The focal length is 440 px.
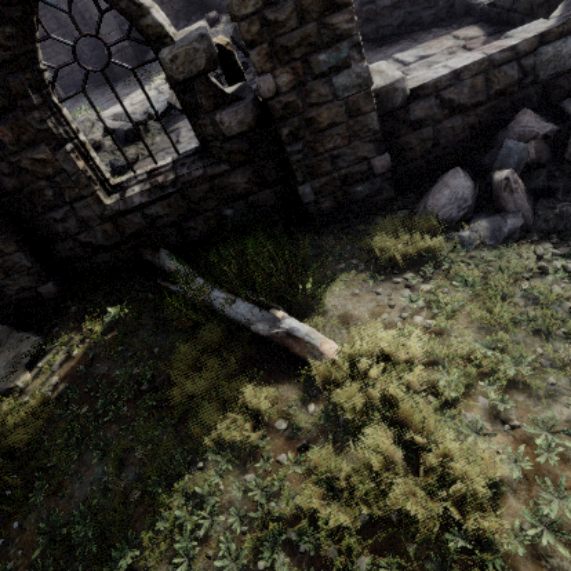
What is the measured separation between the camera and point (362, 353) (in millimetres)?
4572

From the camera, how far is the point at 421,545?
134 inches

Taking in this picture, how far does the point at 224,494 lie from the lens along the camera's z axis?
4.04 meters

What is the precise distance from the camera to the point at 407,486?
348cm

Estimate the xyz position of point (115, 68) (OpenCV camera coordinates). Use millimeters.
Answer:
(-6977, -8894, 16705)

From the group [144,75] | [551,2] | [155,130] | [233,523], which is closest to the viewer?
[233,523]

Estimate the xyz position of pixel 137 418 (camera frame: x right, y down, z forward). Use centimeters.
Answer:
(-160, 139, 481)

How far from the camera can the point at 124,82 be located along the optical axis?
16.2 m

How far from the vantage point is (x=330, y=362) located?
4.49 metres

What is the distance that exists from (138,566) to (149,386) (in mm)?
1747

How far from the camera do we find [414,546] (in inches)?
134

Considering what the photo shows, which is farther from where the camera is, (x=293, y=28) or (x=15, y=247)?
(x=15, y=247)

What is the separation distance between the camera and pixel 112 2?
4753 millimetres

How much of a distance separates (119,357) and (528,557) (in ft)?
14.4

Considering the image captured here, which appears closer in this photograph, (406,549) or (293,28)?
(406,549)

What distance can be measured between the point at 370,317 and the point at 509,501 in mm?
2108

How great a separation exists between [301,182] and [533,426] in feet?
12.9

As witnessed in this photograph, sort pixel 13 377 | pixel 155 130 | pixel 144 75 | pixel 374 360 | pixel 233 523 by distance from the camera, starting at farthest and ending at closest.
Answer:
pixel 144 75
pixel 155 130
pixel 13 377
pixel 374 360
pixel 233 523

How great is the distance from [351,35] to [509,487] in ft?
15.6

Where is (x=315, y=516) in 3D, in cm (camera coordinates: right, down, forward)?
(21, 177, 370)

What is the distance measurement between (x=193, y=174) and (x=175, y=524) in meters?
4.32

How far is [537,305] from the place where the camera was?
4.78m

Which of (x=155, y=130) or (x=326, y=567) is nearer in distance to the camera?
(x=326, y=567)
